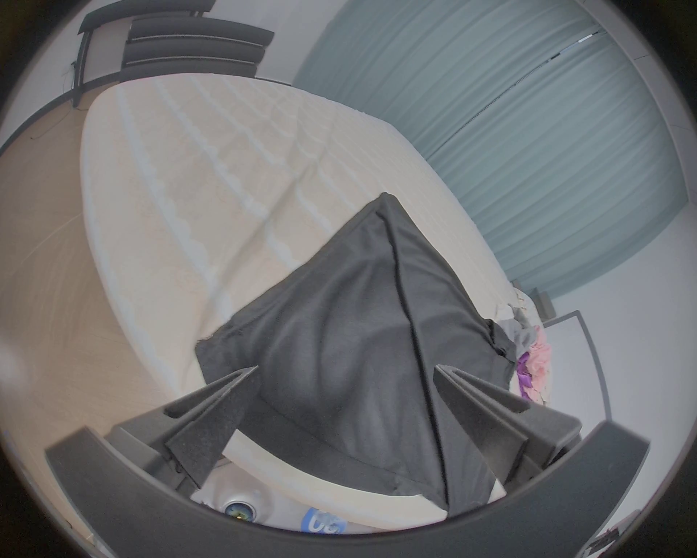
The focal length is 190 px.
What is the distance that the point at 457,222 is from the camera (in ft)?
2.40

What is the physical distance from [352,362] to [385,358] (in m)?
0.04

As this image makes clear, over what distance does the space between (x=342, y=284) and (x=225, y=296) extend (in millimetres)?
112

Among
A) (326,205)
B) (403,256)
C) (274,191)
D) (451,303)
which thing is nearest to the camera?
(274,191)

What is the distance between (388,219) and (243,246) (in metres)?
0.24

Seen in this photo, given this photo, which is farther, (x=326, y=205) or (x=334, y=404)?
(x=326, y=205)

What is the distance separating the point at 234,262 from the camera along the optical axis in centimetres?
14.9

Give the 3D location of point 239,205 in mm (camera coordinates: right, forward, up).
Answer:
(-112, 172, 77)

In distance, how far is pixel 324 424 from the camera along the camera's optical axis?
0.412 ft

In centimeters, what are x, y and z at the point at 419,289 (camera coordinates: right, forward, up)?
(11.1, 28.3, -1.6)

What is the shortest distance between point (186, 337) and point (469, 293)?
0.54 m

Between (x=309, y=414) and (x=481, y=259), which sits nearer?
(x=309, y=414)

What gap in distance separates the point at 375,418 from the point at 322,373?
0.07 meters

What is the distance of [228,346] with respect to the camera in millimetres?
117

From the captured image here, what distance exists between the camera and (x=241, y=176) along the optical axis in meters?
0.19

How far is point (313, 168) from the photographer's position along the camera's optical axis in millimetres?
272

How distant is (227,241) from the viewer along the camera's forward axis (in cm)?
15.1

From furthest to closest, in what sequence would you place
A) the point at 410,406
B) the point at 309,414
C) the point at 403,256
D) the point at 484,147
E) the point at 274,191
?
1. the point at 484,147
2. the point at 403,256
3. the point at 274,191
4. the point at 410,406
5. the point at 309,414

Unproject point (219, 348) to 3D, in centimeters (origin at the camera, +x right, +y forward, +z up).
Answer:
(-9.1, 11.3, -4.9)

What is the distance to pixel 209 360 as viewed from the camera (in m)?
0.11

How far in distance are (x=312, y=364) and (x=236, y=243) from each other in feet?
0.41

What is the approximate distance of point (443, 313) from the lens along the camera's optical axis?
0.30 m
